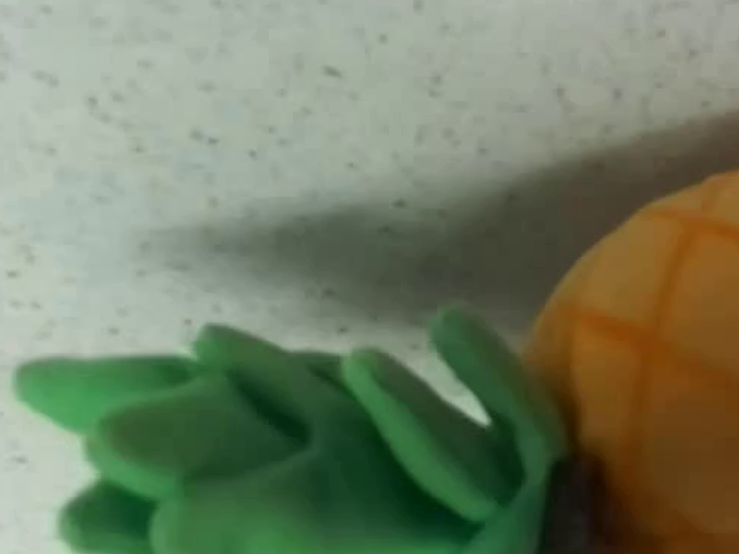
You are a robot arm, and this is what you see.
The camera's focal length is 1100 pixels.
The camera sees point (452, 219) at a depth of 196 millimeters.
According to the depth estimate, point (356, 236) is 199 millimeters from the camera.
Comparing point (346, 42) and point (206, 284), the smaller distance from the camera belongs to point (346, 42).
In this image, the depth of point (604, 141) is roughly 183 millimeters.
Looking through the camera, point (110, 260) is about 204 millimeters away.
